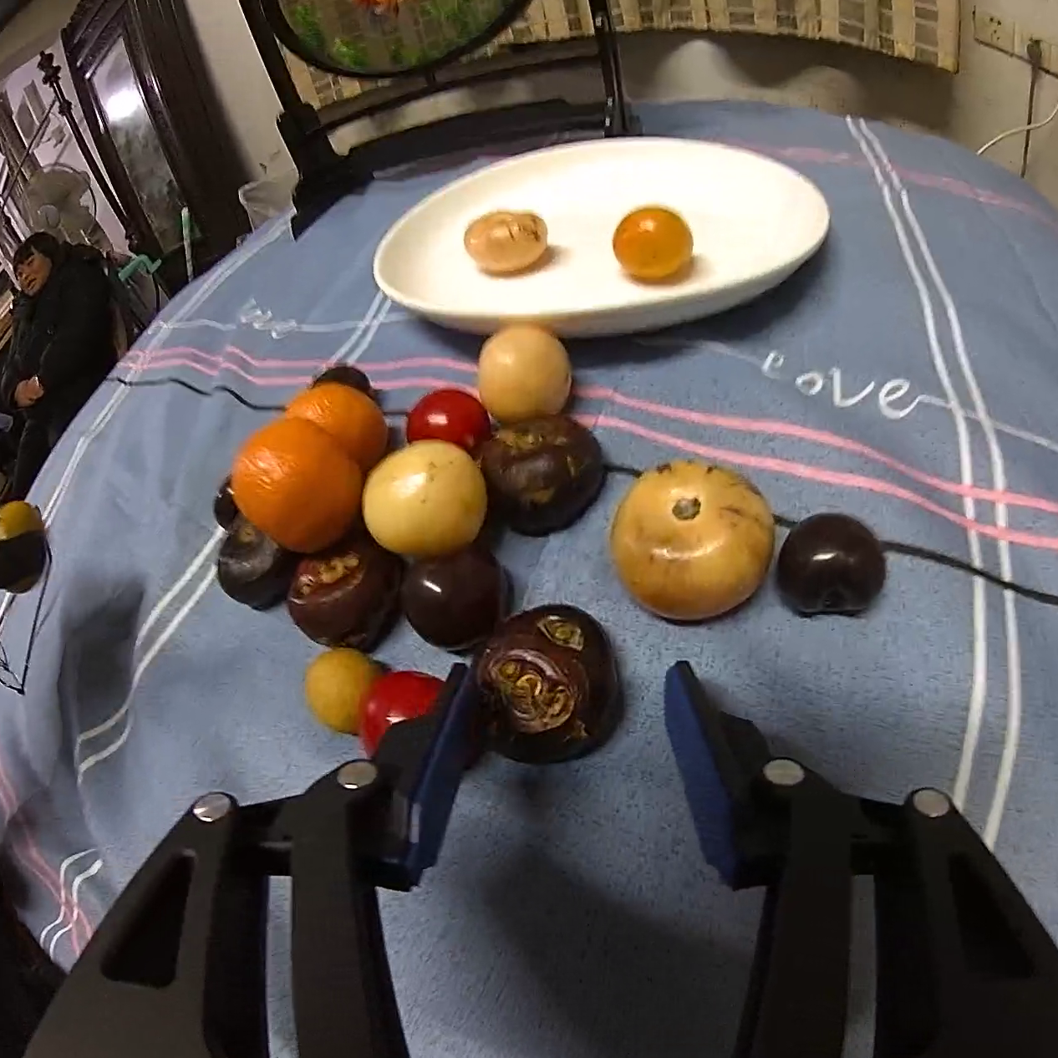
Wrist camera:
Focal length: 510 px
1. Width of the tan fruit @ (693, 530) please.
Approximately 4.4 centimeters.
2. If you measured from the camera, would the white plate @ (757, 216) or the tan fruit @ (693, 530) be closer?
That's the tan fruit.
3. Find the distance between the small red fruit @ (455, 416) and the camera.
Depth: 17.8 centimeters.
